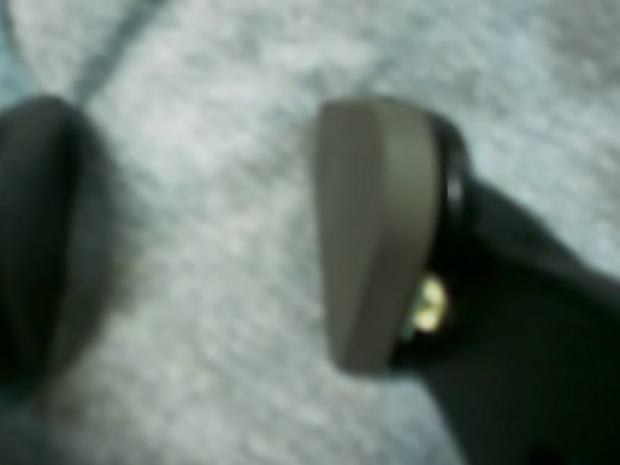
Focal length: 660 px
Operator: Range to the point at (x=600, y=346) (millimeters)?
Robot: Roughly 72 millimeters.
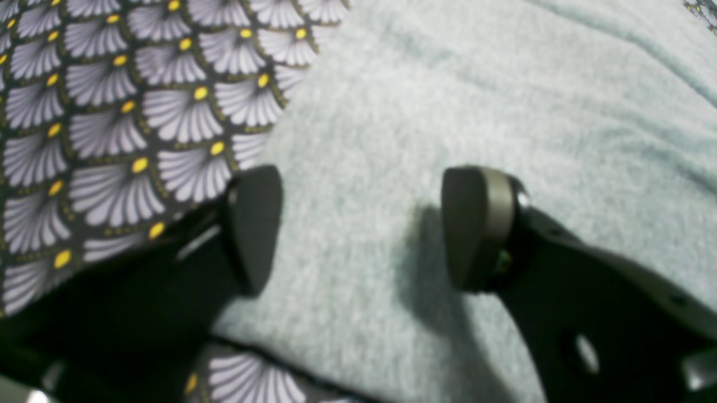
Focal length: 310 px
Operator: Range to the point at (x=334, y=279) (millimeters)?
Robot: Roughly 114 millimeters.
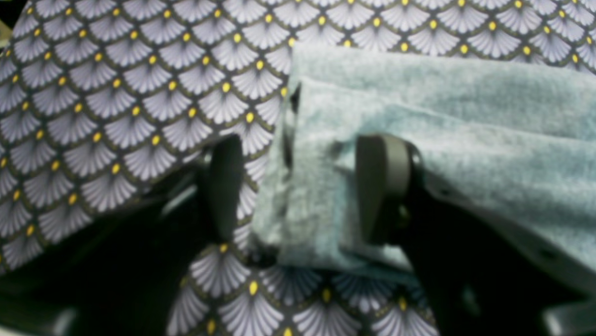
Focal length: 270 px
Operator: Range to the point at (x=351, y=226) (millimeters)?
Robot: Roughly 125 millimeters.
